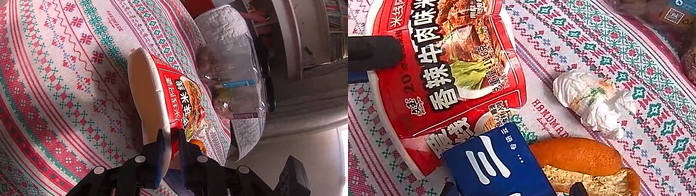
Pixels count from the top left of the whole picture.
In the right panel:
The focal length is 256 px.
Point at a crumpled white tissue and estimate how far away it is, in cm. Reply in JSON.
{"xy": [594, 99], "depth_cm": 16.0}
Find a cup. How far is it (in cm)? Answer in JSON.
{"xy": [449, 54], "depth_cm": 13.8}
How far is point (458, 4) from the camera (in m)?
0.140
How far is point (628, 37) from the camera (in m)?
0.202
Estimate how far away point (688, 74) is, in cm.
19.6
